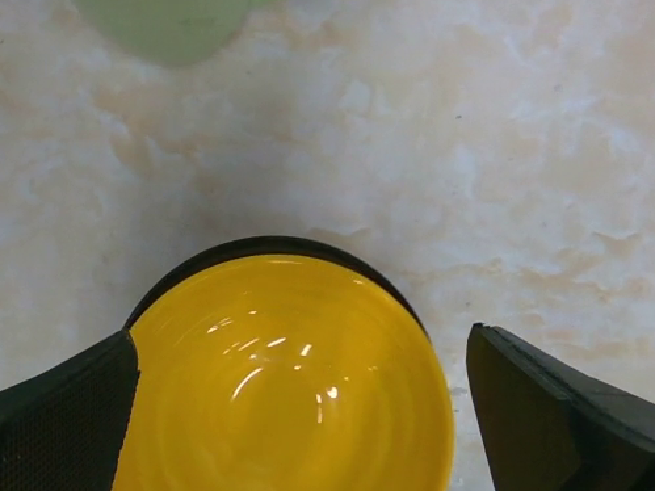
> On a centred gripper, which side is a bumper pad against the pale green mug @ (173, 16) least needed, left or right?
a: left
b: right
b
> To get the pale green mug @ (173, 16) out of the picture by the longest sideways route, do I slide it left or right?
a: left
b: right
b
